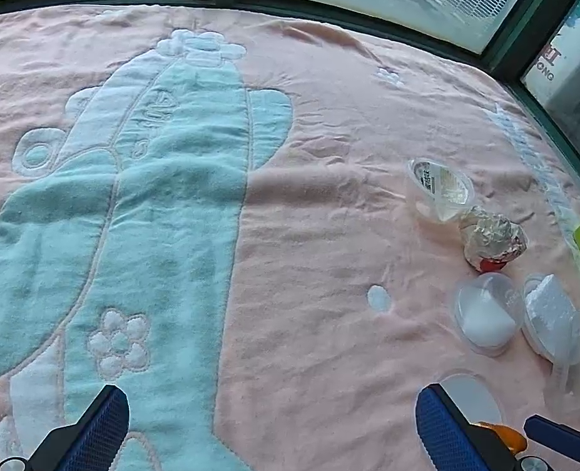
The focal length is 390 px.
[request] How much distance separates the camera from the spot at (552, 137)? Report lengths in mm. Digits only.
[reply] 656
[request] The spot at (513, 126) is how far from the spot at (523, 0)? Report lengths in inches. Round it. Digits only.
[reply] 13
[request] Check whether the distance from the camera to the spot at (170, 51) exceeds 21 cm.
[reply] Yes
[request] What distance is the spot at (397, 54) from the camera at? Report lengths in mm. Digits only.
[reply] 559
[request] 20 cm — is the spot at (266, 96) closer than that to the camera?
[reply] No
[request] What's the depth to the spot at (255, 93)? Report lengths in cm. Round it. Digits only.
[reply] 37
